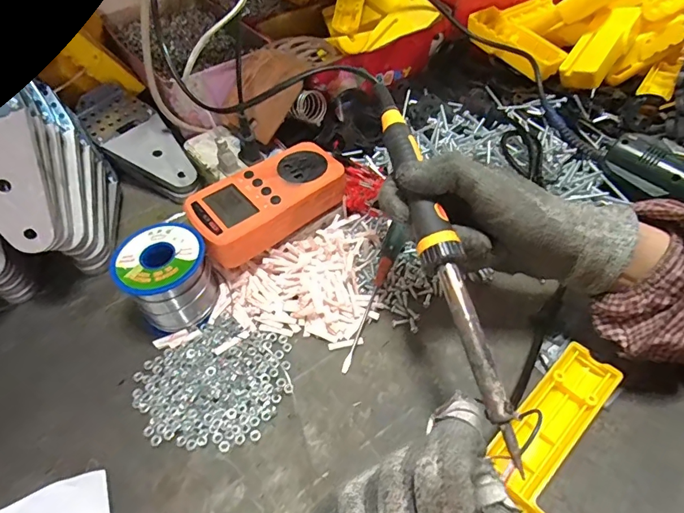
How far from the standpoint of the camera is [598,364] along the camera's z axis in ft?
0.916

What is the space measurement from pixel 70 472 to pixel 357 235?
0.263 m

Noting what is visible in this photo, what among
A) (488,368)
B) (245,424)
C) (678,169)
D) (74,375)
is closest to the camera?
(488,368)

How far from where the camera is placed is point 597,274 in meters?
0.270

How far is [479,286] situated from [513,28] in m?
0.359

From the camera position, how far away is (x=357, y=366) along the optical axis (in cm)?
32.5

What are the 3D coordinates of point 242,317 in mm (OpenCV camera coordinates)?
(-78, 48, 346)

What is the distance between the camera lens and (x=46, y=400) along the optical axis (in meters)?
0.320

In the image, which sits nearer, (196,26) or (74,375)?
(74,375)

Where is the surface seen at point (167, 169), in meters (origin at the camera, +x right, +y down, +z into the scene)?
(-0.175, -0.087, 0.442)

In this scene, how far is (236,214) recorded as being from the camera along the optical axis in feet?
1.131

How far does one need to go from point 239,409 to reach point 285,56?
0.341m

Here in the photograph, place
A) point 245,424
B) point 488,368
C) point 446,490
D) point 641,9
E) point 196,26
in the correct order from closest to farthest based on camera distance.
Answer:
1. point 446,490
2. point 488,368
3. point 245,424
4. point 641,9
5. point 196,26

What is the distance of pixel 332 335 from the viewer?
1.105 feet

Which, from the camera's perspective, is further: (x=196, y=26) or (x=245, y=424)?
(x=196, y=26)

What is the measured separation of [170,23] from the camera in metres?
0.573

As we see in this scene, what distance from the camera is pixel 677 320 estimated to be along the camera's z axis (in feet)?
0.826

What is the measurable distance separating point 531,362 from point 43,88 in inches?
17.32

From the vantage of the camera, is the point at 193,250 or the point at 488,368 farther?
the point at 193,250

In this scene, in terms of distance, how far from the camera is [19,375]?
33.4 cm

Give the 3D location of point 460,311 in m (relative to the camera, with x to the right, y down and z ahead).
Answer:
(0.064, 0.030, 0.238)

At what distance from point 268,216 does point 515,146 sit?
261mm

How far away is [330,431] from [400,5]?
471 mm
